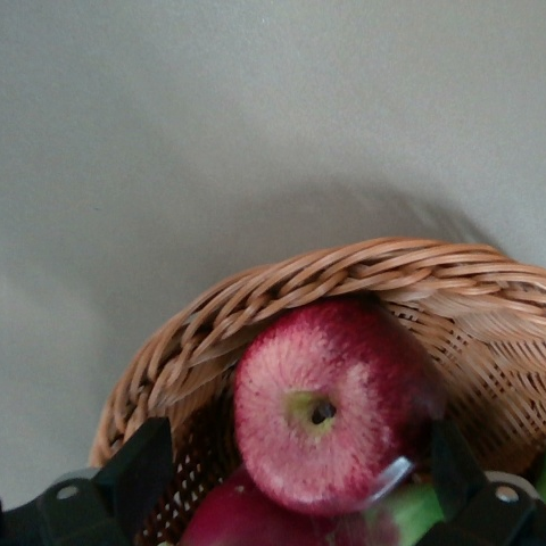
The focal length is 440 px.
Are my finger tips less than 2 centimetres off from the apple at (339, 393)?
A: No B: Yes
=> A
